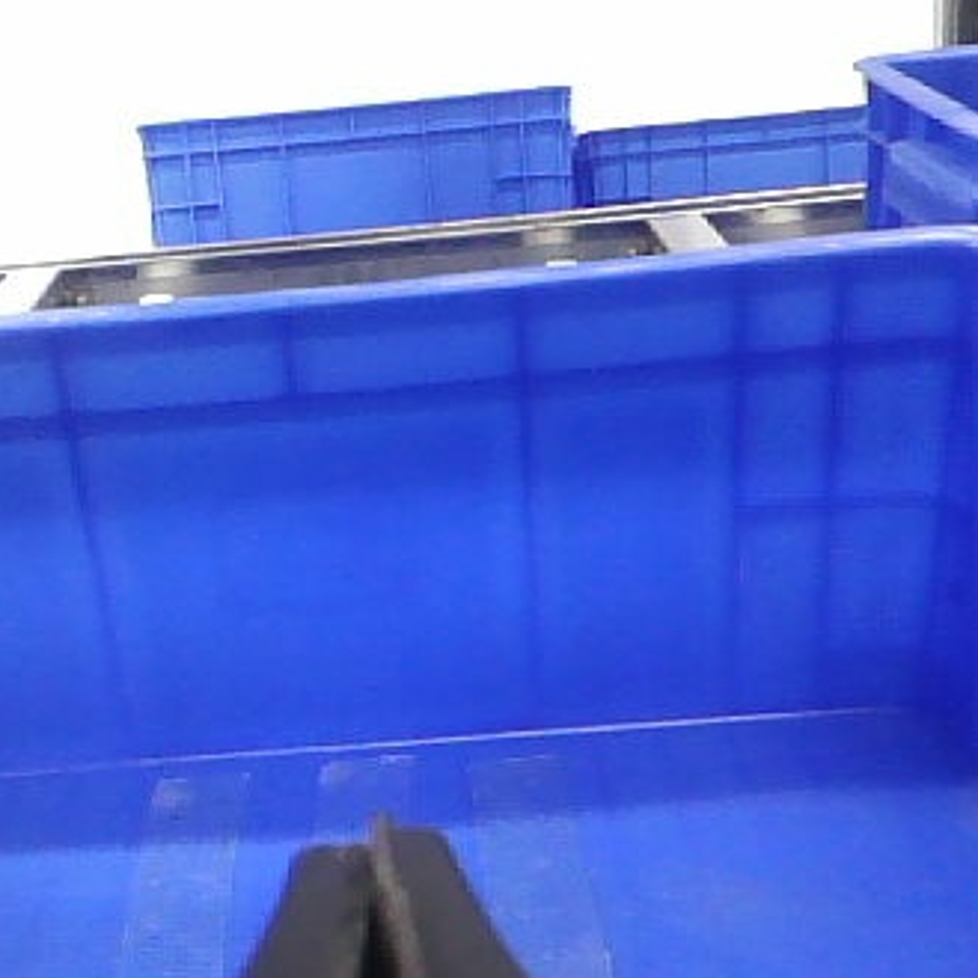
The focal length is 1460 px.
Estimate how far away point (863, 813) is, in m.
0.45
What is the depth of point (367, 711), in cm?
49.2
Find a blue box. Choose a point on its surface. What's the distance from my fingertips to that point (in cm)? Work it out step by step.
Where the fingertips would meet: pixel (381, 950), depth: about 11.7 cm
Blue box: pixel (444, 159), depth: about 147.0 cm
Ahead = object depth - fingertip depth = 147.0 - 11.7 = 135.3 cm
Right of the fingertips: about 9.8 cm
Down from the fingertips: about -42.3 cm
Straight-line distance = sqrt(ahead^2 + right^2 + down^2) = sqrt(135.3^2 + 9.8^2 + (-42.3)^2) = 142.1 cm
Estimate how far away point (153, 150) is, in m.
1.47
